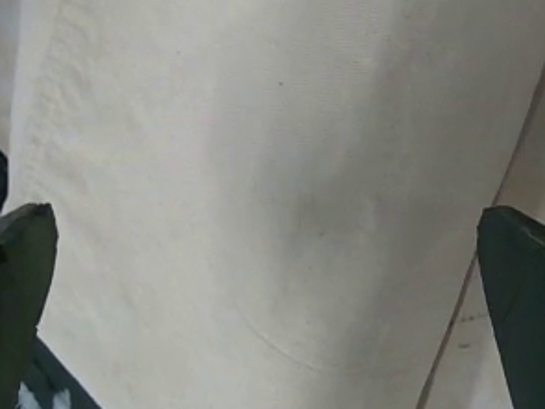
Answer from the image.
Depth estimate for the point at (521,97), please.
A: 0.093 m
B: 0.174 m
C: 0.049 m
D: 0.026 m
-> B
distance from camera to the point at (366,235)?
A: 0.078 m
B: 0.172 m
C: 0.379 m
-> B
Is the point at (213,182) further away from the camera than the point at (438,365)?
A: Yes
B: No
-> B
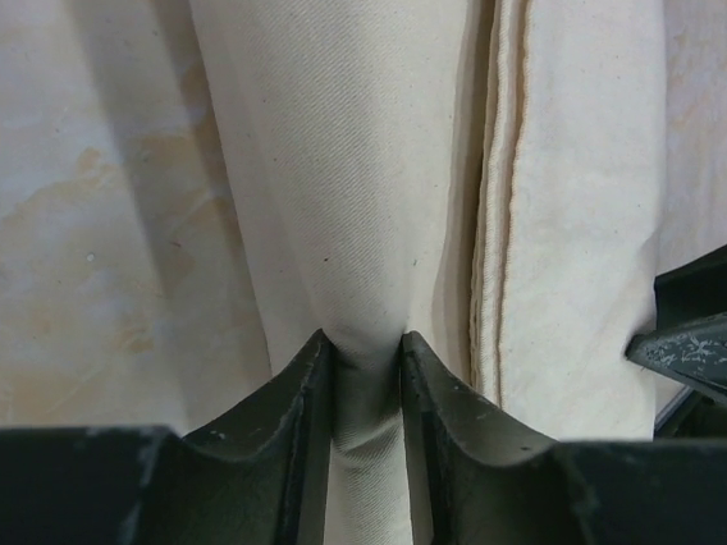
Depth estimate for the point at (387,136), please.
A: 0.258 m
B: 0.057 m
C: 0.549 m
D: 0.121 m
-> D
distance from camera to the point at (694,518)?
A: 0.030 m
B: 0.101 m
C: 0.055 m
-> A
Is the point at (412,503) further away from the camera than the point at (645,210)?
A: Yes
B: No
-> B
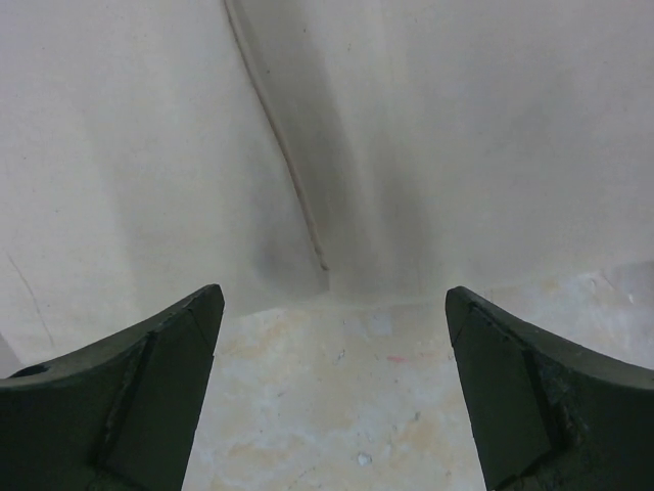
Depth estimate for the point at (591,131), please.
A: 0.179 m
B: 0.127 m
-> A
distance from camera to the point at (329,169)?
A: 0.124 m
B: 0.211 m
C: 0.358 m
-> B
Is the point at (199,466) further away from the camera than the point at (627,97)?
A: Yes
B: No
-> A
